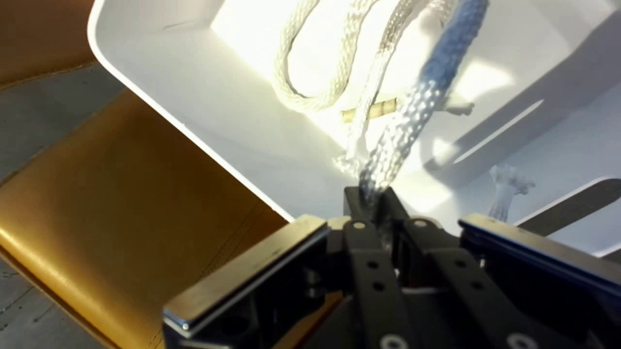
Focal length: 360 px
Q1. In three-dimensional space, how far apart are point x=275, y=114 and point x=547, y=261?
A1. Approximately 32.7 cm.

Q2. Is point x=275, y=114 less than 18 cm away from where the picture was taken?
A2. Nope.

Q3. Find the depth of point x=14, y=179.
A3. Approximately 27.4 cm.

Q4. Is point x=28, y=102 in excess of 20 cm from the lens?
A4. Yep.

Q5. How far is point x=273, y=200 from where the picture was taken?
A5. Approximately 30.5 cm.

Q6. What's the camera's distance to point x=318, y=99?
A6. Approximately 40.8 cm.

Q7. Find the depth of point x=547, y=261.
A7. Approximately 10.4 cm.

